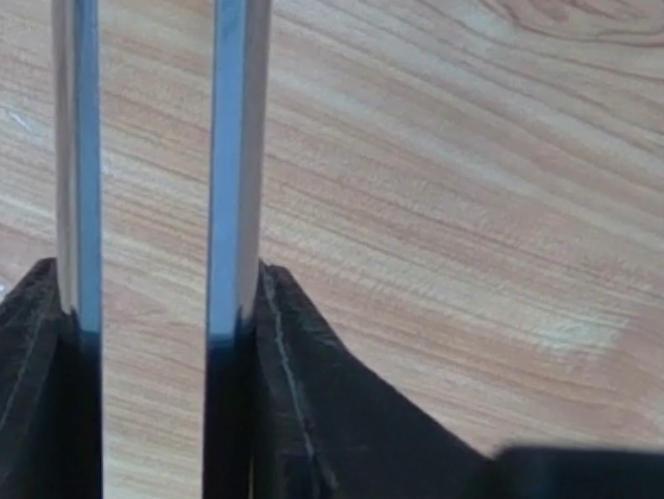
**How much distance separates the camera from the spot at pixel (129, 464)?**
It's 25.7 centimeters away.

**Ranking the spot at pixel (288, 405) and the spot at pixel (506, 136) by distance from the camera, which comes out farther?**
The spot at pixel (506, 136), it's more distant.

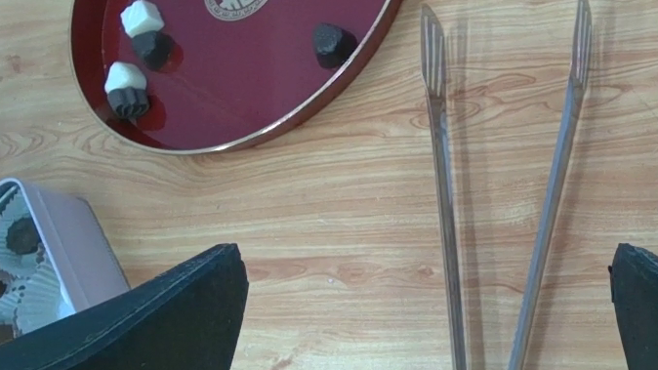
**How much distance separates the camera from the spot at pixel (645, 33)?**
It's 34.5 centimeters away.

**Ranking the spot at pixel (252, 41) and the spot at pixel (570, 241) by distance from the camera, which comes out farther?**
The spot at pixel (252, 41), it's more distant.

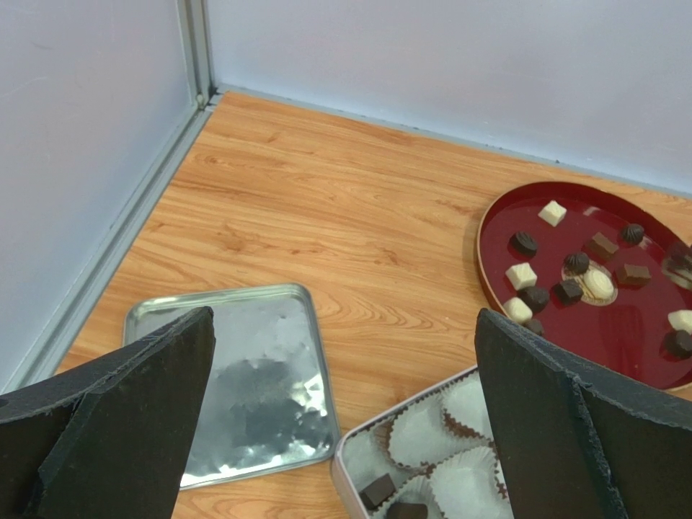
**How much distance separates the camera from the spot at pixel (104, 101)?**
It's 51.6 centimeters away.

**Ranking the spot at pixel (237, 367) and the spot at pixel (341, 213) by distance from the camera, which comes out farther?**
The spot at pixel (341, 213), it's more distant.

